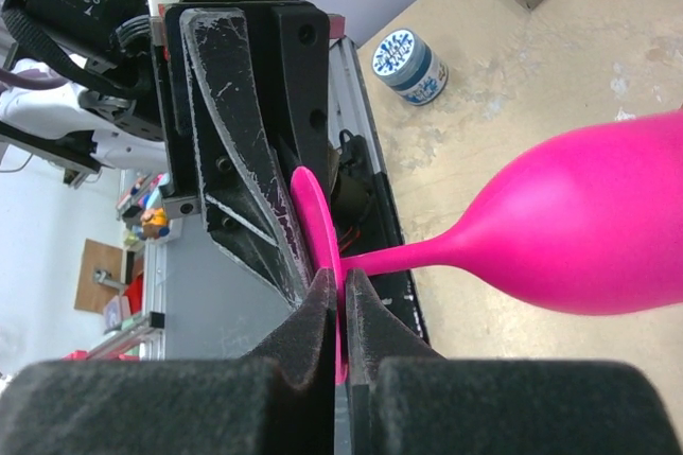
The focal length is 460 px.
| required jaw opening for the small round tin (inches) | 2.4 |
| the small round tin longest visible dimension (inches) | 3.6 |
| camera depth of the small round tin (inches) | 20.2 |
